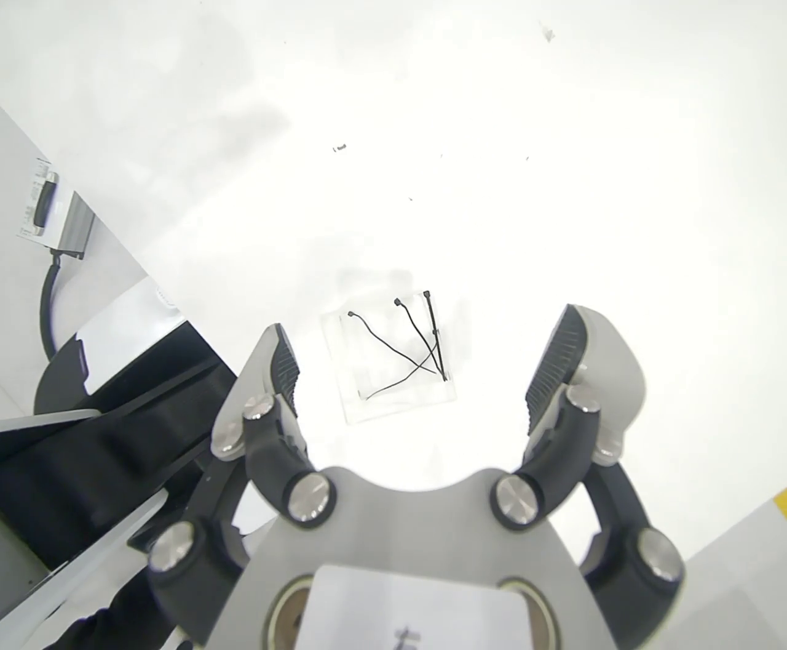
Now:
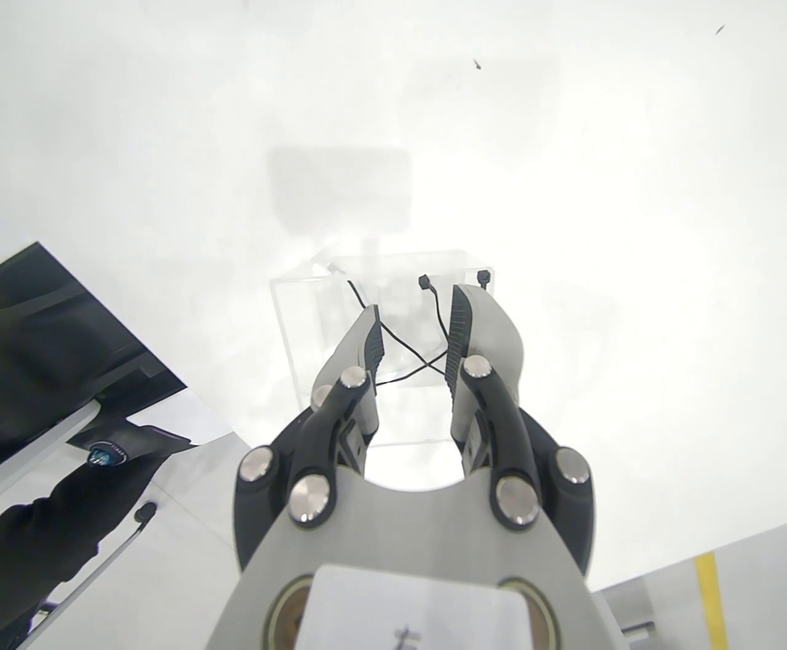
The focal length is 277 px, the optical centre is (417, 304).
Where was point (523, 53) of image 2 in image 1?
[432, 189]
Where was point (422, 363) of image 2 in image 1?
[414, 365]
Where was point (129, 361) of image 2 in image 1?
[194, 448]
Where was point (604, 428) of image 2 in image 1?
hidden
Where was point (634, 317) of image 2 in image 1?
[550, 311]
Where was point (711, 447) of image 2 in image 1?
[665, 407]
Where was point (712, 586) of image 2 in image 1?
out of view
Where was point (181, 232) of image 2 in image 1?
[267, 309]
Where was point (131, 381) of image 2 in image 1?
[193, 469]
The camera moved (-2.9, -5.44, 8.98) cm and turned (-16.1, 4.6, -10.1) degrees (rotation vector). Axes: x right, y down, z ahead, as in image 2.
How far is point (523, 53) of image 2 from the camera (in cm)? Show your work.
Same point in image 1: (432, 189)
Lens distortion: small
Without the rotation = (432, 189) rotated by (16.1, -4.6, 10.1) degrees = (442, 87)
Parallax in x = 442 - 523 = -81 px
Pixels from centre = 442 - 417 = 25 px
Depth = (focal length * move right - pixels from centre * move ahead) / parallax = (277 * (-2.9) - 25 * 8.98) / (-81) = (-803.3 - 224.5) / (-81) = -1027.8 / (-81) = 12.7 cm
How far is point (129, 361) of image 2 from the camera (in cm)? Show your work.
Same point in image 1: (194, 448)
Lens distortion: small
Without the rotation = (194, 448) rotated by (16.1, -4.6, 10.1) degrees = (160, 326)
Parallax in y = 326 - 361 = -35 px
Pixels from centre = 326 - 304 = 22 px
Depth = (focal length * move down - pixels from centre * move ahead) / parallax = (277 * (-5.44) - 22 * 8.98) / (-35) = (-1506.88 - 197.56) / (-35) = -1704.44 / (-35) = 48.7 cm
